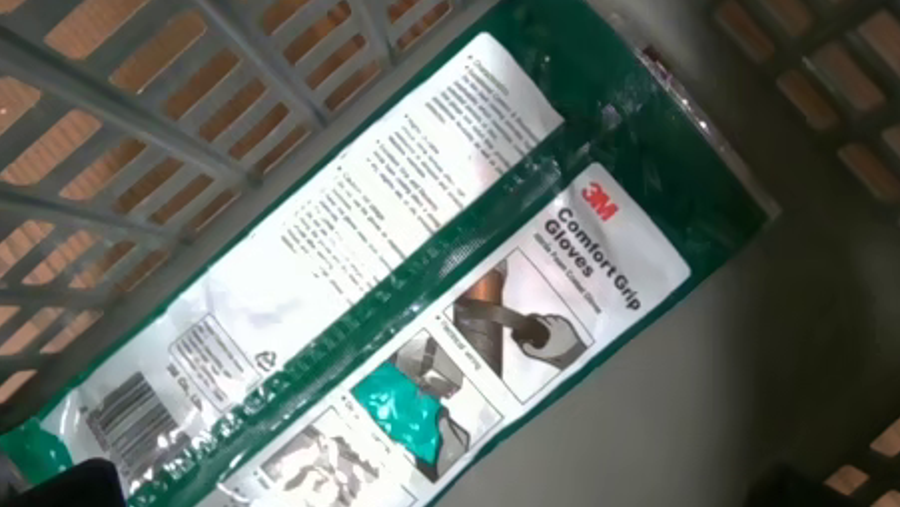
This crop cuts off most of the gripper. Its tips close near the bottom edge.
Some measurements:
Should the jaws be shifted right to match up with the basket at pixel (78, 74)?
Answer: No.
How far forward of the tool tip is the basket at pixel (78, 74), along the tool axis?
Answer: 7.6 cm.
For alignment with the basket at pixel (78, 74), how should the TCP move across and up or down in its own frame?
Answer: 7.7 cm to the left / 4.8 cm up.
